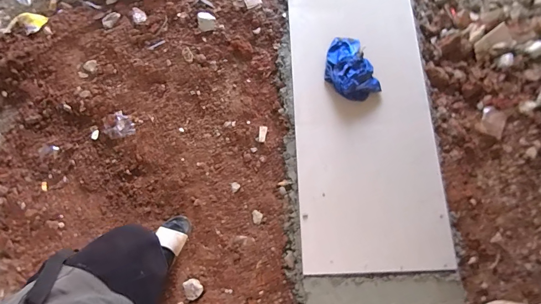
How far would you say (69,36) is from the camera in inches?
56.22

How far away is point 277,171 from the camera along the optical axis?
4.333 feet

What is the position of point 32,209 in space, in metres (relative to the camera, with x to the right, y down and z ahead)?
(-0.921, 0.224, 1.222)

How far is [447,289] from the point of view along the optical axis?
3.885ft

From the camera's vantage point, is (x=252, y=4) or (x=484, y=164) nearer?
(x=484, y=164)

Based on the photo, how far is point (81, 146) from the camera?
4.292 feet

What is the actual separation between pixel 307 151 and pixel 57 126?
1052mm

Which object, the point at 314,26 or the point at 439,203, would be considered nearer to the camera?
the point at 439,203

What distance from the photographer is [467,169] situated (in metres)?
1.35

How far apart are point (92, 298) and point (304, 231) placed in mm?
851

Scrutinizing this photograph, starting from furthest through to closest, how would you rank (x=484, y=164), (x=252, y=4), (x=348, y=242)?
(x=252, y=4) → (x=484, y=164) → (x=348, y=242)

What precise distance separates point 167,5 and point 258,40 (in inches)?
18.18

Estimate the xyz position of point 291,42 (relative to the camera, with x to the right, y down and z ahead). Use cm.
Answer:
(9.8, -50.4, 145.7)

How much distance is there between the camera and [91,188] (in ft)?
4.14

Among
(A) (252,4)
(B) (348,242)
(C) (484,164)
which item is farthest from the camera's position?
(A) (252,4)

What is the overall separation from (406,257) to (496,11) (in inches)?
49.55

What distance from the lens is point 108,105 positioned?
1.35 metres

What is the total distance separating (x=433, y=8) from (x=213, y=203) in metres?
1.42

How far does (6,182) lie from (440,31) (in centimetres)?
199.0

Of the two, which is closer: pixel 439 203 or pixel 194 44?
pixel 439 203

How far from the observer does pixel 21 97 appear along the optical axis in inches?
53.10

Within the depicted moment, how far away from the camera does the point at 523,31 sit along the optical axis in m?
1.54

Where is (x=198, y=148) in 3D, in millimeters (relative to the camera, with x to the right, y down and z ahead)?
(-302, -13, 1332)
